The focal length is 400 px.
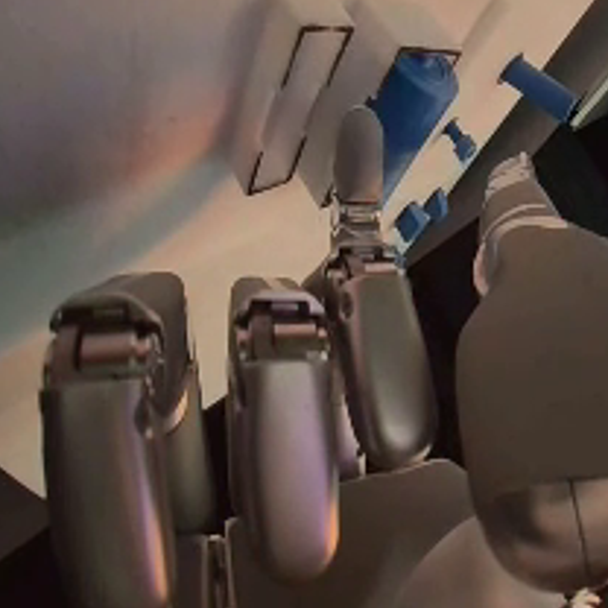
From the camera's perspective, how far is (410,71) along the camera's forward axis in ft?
0.356

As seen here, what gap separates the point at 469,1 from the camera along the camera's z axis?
0.434 feet

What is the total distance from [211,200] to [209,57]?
0.170 ft

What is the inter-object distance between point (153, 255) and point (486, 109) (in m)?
0.221

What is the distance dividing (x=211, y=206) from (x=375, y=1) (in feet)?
0.263

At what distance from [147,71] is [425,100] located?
8.1 cm

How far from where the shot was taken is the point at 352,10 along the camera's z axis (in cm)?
10.6

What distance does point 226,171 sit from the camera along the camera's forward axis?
0.134 m

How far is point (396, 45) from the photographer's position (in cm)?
10.3

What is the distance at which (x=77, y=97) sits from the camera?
8.0 cm

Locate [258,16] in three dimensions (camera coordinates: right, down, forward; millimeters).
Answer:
(-15, -58, 92)

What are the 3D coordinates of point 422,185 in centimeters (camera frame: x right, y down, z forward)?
(8.5, -7.0, 27.4)

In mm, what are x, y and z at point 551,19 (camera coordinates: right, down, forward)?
(149, -145, 186)

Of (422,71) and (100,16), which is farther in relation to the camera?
(422,71)

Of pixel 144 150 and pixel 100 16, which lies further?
pixel 144 150

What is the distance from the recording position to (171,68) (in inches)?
3.53

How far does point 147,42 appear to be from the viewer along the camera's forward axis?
0.080m

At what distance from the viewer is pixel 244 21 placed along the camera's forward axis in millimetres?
91
